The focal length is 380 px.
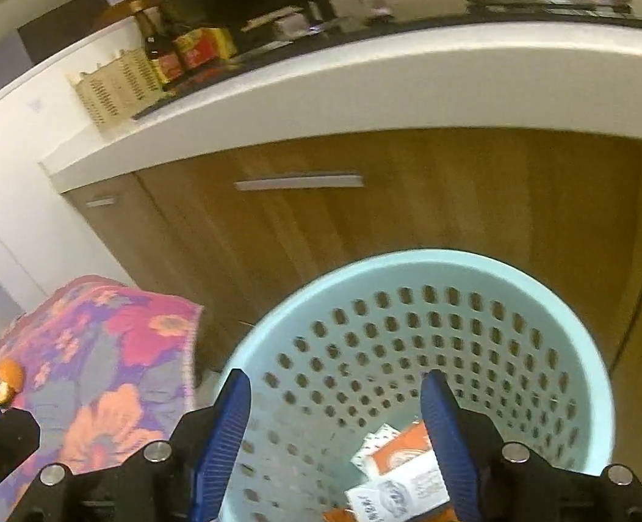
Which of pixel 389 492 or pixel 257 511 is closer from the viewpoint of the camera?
pixel 257 511

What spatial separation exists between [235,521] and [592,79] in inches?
12.66

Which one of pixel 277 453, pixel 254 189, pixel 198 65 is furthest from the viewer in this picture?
pixel 198 65

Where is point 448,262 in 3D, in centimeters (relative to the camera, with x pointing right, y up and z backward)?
(9.8, -0.1, -27.8)

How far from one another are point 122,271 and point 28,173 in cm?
35.5

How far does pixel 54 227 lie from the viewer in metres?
0.70

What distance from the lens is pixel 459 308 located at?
0.978ft

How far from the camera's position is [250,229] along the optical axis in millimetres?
438

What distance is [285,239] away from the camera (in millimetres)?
417

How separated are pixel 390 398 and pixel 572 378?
23.9 centimetres

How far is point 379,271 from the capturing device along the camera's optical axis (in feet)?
1.00

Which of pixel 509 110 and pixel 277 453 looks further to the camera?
pixel 277 453

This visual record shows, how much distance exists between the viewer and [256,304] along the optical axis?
22.99 inches

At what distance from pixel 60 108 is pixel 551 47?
92.6 centimetres

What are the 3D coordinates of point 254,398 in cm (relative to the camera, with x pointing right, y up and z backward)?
(-5.4, -10.9, -28.5)

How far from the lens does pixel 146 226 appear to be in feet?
1.95

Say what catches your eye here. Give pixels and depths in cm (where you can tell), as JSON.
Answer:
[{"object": "milk carton", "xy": [395, 497], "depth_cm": 28.7}, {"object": "orange peel", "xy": [2, 384]}, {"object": "pale blue perforated basket", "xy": [462, 283], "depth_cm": 28.0}]

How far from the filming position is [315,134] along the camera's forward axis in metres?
0.27
